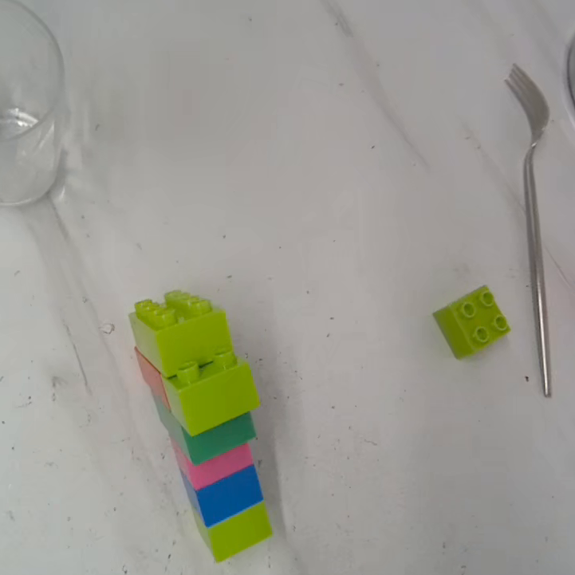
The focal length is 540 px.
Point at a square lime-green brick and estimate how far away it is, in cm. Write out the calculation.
Pixel: (471, 323)
Endpoints: (445, 337), (499, 309)
Apparent size = √((499 − 445)² + (337 − 309)²) = 61 px
Actual size ≈ 3.7 cm
Depth = focal length × actual size / apparent size = 540 × 3.7 / 61 = 32.8 cm
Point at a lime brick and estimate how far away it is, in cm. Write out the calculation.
Pixel: (248, 529)
Endpoints: (204, 539), (265, 510)
Apparent size = √((265 − 204)² + (539 − 510)²) = 68 px
Actual size ≈ 3.3 cm
Depth = focal length × actual size / apparent size = 540 × 3.3 / 68 = 26.2 cm
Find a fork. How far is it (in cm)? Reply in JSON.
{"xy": [519, 84], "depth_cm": 39.8}
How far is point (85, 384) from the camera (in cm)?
29.3
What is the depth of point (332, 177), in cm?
35.3
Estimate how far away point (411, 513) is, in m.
0.317
